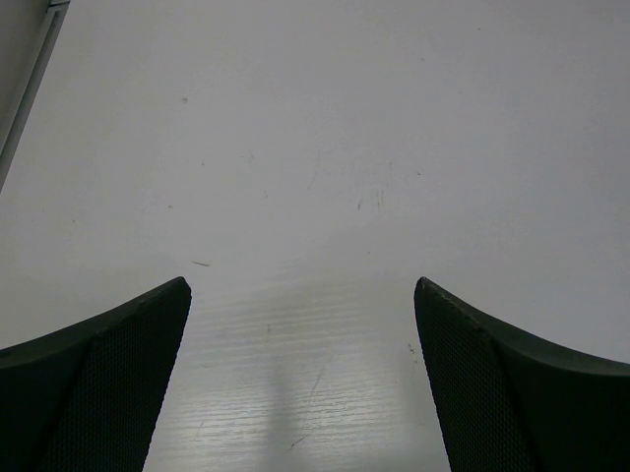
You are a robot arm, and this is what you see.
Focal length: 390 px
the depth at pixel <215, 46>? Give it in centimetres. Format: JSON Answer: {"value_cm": 36.9}
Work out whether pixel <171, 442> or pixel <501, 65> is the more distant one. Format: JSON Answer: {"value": "pixel <501, 65>"}
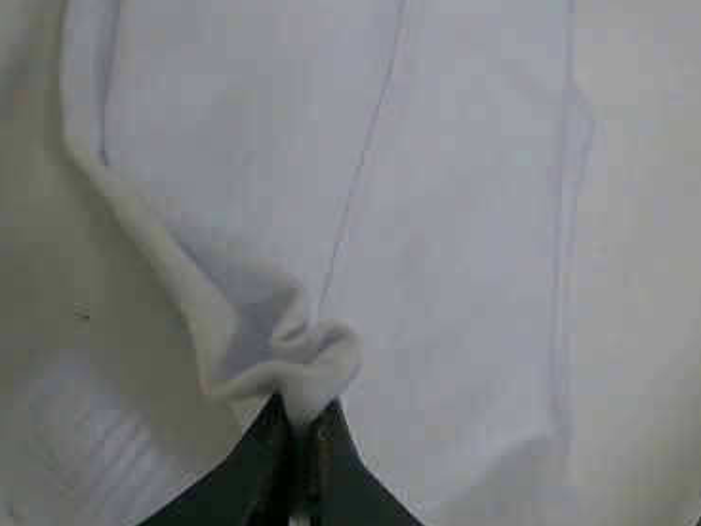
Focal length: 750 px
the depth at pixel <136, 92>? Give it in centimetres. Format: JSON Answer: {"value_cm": 16.8}
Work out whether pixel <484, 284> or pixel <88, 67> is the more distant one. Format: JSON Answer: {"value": "pixel <484, 284>"}
